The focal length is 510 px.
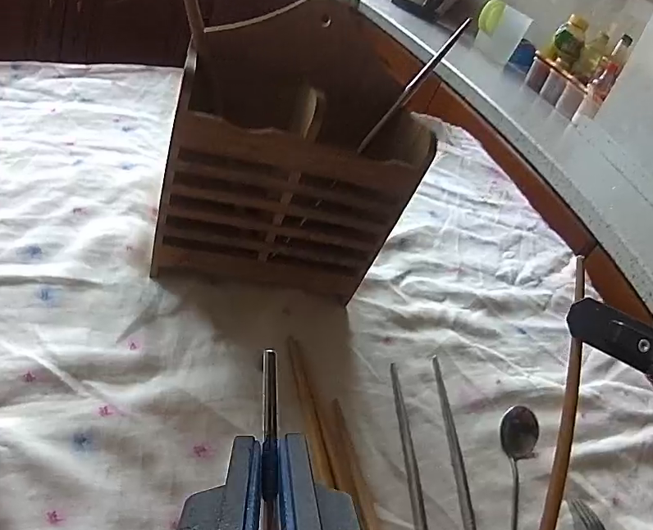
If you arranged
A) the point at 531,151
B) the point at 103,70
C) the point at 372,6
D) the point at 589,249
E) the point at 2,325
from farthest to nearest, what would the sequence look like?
the point at 372,6
the point at 531,151
the point at 589,249
the point at 103,70
the point at 2,325

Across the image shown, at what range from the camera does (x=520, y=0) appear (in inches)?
55.04

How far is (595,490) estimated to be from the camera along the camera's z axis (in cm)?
31.8

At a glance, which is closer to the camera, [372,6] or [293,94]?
[293,94]

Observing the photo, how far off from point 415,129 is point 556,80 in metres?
0.976

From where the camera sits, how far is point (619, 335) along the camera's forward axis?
18.2cm

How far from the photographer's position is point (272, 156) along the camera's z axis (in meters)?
0.271

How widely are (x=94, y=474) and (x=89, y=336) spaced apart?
84 mm

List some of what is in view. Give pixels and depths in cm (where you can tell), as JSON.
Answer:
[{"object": "slatted wooden utensil holder", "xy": [288, 210], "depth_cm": 29.8}, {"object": "metal chopstick", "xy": [417, 83]}]

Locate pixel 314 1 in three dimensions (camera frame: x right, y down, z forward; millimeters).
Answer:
(-3, -160, 277)

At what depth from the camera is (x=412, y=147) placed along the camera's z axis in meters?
0.301

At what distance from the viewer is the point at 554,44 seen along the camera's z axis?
117.9cm

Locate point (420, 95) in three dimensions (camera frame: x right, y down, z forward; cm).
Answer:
(19.7, -34.8, 98.6)

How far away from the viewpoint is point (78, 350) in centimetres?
24.9

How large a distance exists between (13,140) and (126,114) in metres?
0.115

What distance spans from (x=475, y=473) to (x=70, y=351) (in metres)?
0.253

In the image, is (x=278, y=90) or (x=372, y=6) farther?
(x=372, y=6)

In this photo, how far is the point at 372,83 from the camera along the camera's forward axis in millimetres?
314
